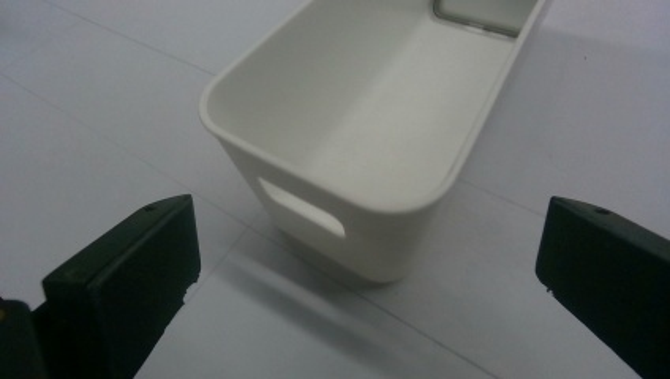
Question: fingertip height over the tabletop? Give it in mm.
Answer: 88

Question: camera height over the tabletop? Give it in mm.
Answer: 188

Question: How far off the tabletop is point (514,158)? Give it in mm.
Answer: 0

